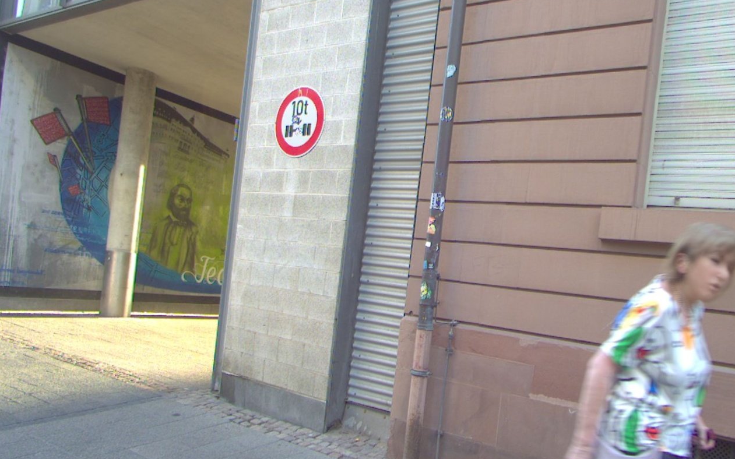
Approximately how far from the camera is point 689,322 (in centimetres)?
196

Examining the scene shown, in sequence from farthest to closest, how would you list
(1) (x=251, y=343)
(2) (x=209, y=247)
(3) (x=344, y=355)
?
(2) (x=209, y=247) > (1) (x=251, y=343) > (3) (x=344, y=355)

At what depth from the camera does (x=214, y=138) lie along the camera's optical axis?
508 inches

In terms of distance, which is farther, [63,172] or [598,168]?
[63,172]

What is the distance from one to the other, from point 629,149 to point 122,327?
845 cm

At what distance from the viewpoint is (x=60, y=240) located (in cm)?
1053

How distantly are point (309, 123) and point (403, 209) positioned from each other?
110cm

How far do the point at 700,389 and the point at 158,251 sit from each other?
11.3m

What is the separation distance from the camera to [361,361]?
4.67 meters

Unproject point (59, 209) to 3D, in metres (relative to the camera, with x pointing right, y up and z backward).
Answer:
(-5.18, 0.28, -10.50)

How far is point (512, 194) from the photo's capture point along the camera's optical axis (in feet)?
12.4

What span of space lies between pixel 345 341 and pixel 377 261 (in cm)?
68

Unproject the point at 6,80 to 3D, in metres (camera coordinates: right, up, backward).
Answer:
(-5.57, 2.19, -9.90)

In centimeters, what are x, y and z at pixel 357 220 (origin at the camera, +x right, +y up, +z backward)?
(-7, 7, -475)

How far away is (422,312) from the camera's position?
3.87m

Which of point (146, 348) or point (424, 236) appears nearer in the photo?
point (424, 236)

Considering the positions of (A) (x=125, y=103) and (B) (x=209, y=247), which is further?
(B) (x=209, y=247)

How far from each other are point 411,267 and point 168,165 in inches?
353

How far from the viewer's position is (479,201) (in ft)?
12.8

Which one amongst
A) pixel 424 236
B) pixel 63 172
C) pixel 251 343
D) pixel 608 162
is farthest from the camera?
pixel 63 172

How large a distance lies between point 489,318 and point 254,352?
2319 mm

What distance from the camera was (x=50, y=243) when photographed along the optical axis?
10.4 m

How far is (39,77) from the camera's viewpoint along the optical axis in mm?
10259
